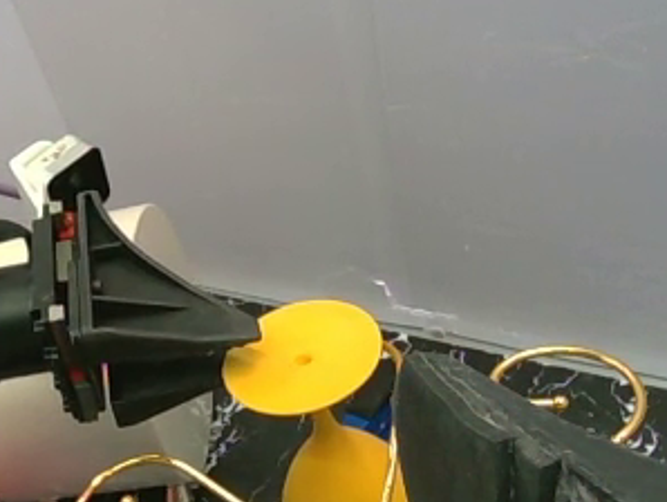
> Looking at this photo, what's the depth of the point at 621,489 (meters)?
About 0.091 m.
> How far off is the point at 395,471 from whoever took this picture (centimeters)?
It's 43.1 cm away.
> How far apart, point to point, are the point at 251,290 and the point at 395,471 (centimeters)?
Around 59.9 cm.
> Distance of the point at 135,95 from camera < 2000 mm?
Yes.
